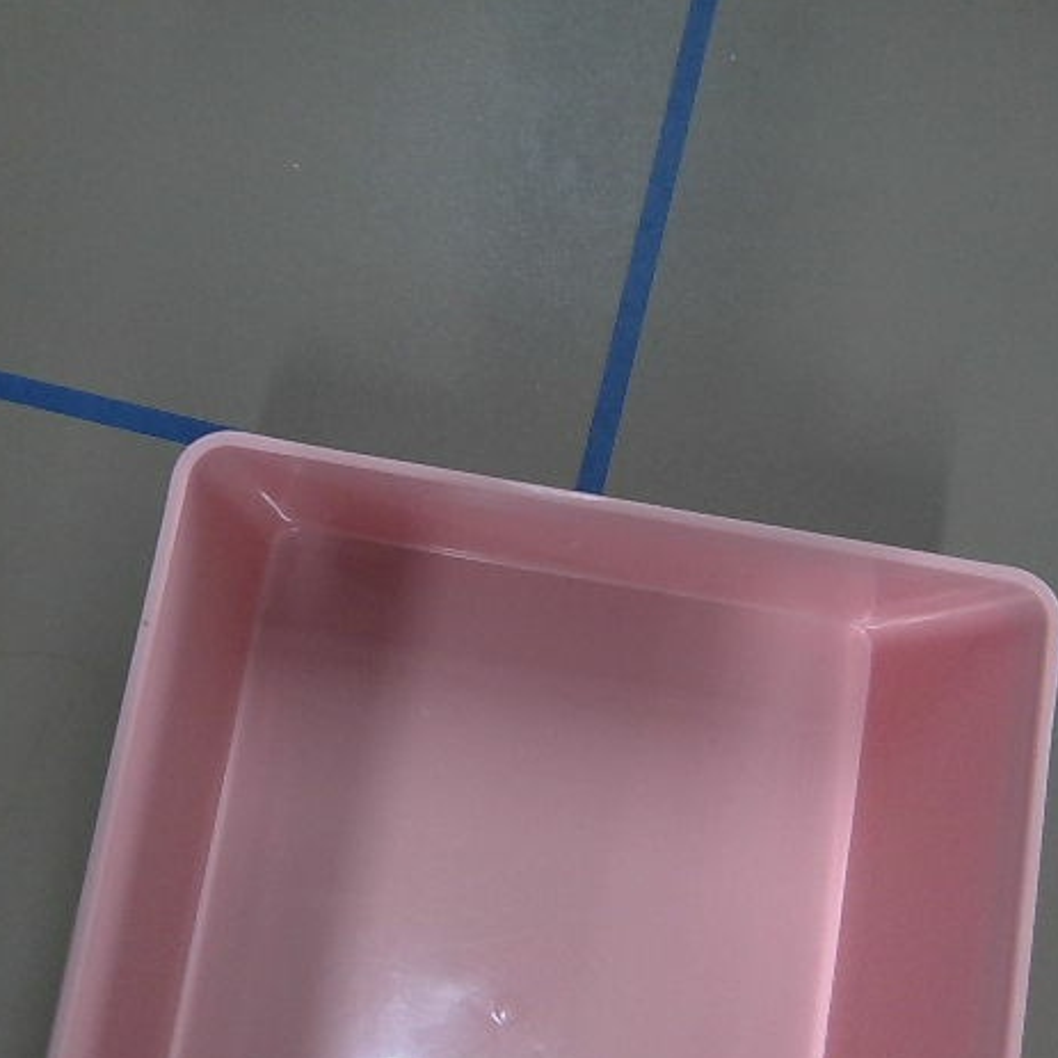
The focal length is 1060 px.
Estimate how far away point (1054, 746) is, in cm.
38.5
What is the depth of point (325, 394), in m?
0.391
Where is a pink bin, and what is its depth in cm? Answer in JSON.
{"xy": [517, 787], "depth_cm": 37.3}
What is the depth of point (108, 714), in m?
0.375
